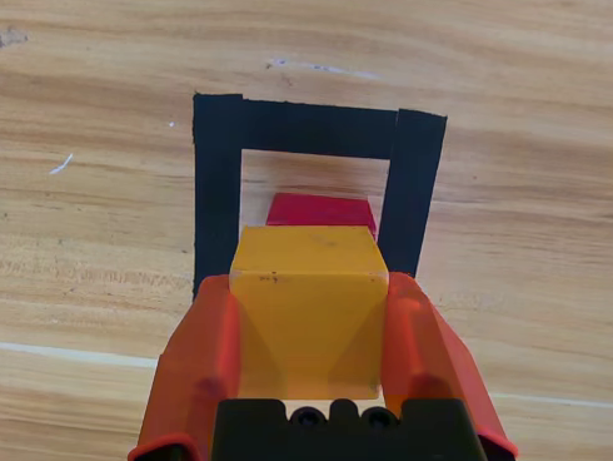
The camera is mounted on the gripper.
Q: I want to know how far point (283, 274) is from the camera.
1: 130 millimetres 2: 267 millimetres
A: 1
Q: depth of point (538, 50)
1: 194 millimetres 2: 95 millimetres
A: 1
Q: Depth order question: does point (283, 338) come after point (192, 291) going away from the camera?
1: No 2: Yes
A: 1
